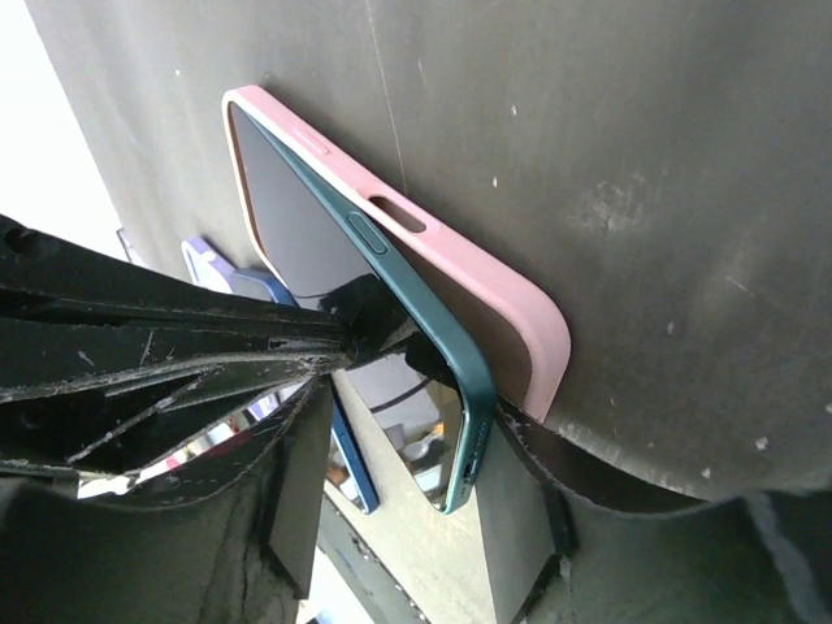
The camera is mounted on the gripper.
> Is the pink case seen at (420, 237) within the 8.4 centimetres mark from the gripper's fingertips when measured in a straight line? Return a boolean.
True
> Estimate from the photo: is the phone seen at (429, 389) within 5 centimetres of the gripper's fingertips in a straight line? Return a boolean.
True
